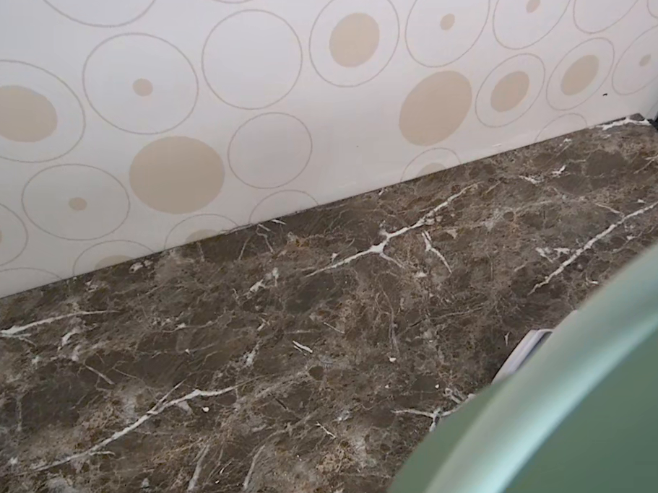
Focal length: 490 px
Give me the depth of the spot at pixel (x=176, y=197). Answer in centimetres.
It's 61.4 cm away.
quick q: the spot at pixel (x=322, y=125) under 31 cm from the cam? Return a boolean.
False
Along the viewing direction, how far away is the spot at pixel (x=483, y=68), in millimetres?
Depth: 618 mm.
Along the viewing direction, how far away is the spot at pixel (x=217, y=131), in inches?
Around 22.4 in.
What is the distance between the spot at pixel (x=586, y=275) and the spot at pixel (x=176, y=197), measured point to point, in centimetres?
~51.7 cm
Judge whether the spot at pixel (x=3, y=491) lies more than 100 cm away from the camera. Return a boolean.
False
